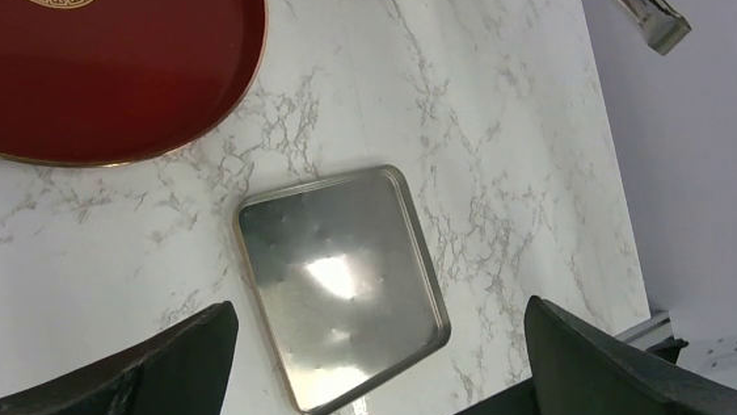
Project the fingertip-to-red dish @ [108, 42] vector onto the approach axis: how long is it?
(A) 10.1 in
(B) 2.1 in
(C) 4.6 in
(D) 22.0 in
A
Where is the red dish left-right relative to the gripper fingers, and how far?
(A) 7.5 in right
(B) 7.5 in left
B
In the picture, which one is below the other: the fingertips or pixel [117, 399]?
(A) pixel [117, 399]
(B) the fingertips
A
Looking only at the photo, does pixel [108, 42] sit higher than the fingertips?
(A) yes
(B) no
A
